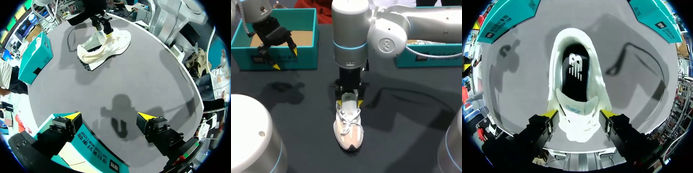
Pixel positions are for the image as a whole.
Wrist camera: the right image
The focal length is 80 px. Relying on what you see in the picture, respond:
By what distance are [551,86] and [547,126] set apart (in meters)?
0.066

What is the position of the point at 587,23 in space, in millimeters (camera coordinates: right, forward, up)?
(23, 175, 175)

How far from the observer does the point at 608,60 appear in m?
0.196

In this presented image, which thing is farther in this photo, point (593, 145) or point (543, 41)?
point (593, 145)

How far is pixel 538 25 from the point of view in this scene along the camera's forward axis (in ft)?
0.565

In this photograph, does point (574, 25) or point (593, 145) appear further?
point (593, 145)

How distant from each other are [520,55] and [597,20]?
273 mm

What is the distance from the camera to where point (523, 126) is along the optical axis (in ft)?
0.811

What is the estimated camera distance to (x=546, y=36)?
0.182 metres

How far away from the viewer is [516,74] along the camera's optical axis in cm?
20.2

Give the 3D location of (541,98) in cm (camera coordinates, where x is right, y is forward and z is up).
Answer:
(-12.0, 21.7, -5.0)

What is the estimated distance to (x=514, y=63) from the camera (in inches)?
7.68

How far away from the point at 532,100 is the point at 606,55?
0.880 ft

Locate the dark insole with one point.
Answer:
(574, 72)

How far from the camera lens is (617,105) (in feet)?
0.726

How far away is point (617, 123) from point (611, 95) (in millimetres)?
164

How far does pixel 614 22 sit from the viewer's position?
0.560 feet
